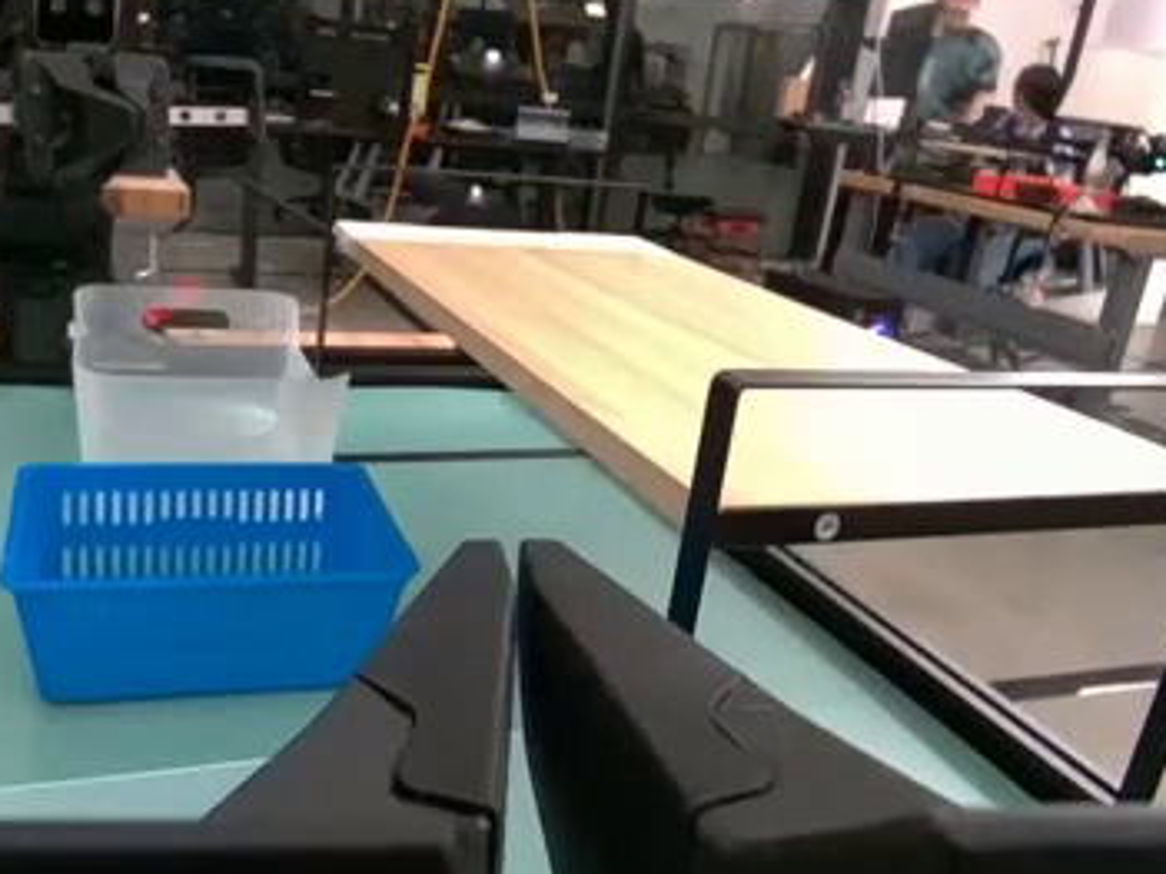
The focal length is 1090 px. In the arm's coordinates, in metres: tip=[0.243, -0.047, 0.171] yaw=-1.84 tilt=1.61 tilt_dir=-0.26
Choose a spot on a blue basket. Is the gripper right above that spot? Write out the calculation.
Blue basket: at (154, 586)
Where the gripper would land: below the image
Gap right in the image ≈ -0.094 m
Gap up in the image ≈ 0.252 m
Image right, in the arm's axes = (cos(yaw), sin(yaw)) = (cos(-1.84), sin(-1.84)) = (-0.266, -0.964)
Image up, in the arm's axes = (-sin(yaw), cos(yaw)) = (0.964, -0.266)
Move = gap right * image right + gap up * image up = -0.094 * (-0.266, -0.964) + 0.252 * (0.964, -0.266) = (0.268, 0.024) m
Goal = tip + move = (0.243, -0.047) + (0.268, 0.024) = (0.511, -0.023) m
Length of the move = sqrt(0.268^2 + 0.024^2) = 0.269 m
Lined up (within 0.02 m)? 0.269 >= 0.02, so no
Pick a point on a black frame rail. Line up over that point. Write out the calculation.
Black frame rail: at (908, 659)
Where the gripper would land: below the image
Gap right in the image ≈ 0.222 m
Gap up in the image ≈ 0.323 m
Image right, in the arm's axes = (cos(yaw), sin(yaw)) = (cos(-1.84), sin(-1.84)) = (-0.266, -0.964)
Image up, in the arm's axes = (-sin(yaw), cos(yaw)) = (0.964, -0.266)
Move = gap right * image right + gap up * image up = 0.222 * (-0.266, -0.964) + 0.323 * (0.964, -0.266) = (0.252, -0.300) m
Goal = tip + move = (0.243, -0.047) + (0.252, -0.300) = (0.495, -0.347) m
Length of the move = sqrt(0.252^2 + (-0.300)^2) = 0.392 m
Lined up to begin with (within 0.02 m)? 0.392 >= 0.02, so no
